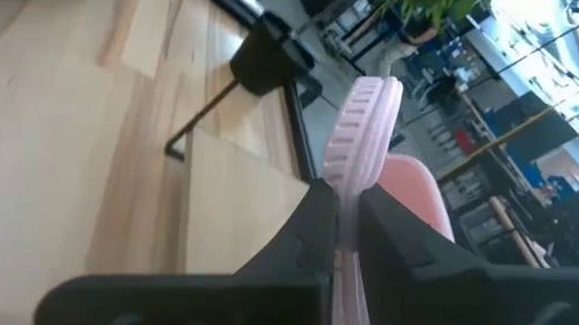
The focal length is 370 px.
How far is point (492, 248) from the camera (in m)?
2.682
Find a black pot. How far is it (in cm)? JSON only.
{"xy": [272, 59], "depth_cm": 54.9}
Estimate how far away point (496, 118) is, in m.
3.225
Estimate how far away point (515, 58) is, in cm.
439.7
